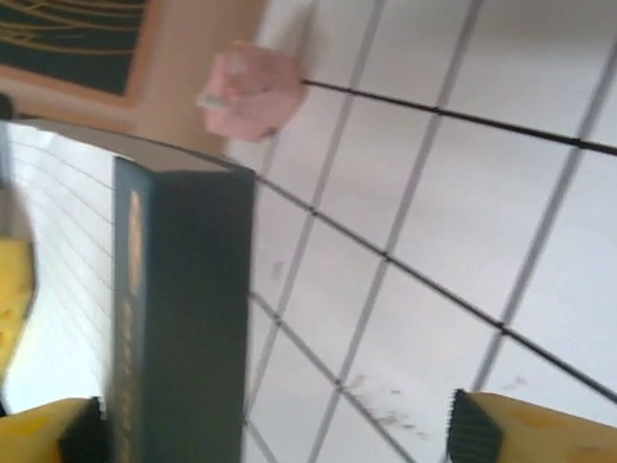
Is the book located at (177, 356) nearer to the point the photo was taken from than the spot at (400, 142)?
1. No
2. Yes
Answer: 2
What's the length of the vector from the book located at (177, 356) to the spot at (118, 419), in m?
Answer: 0.020 meters
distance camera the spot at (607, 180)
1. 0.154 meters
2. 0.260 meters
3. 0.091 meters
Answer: 2
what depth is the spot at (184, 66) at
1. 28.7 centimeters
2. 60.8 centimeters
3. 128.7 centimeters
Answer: 2
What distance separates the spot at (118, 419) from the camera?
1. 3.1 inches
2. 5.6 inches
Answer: 1
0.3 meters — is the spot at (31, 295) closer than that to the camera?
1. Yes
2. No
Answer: 1
